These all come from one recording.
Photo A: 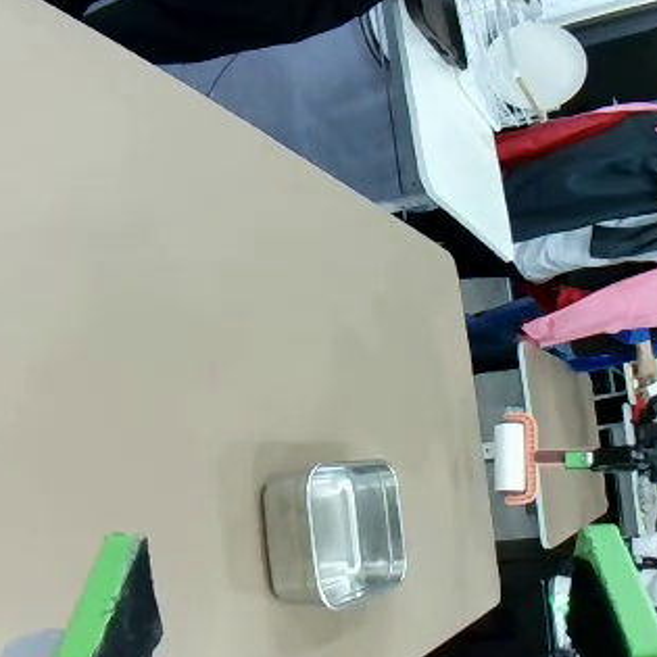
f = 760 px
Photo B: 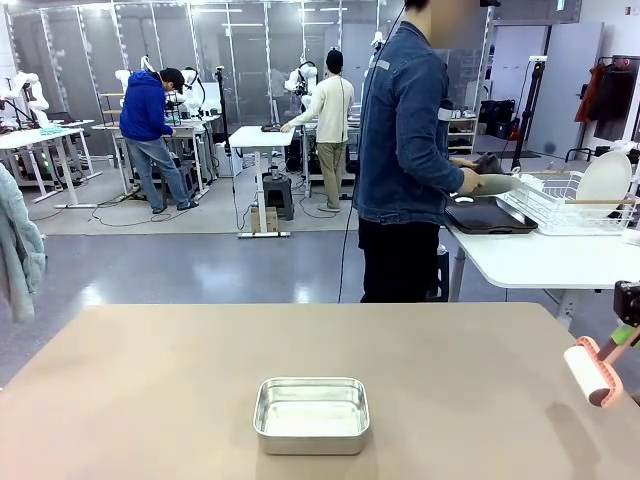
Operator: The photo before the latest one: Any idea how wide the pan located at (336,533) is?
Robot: That'd be about 129 mm.
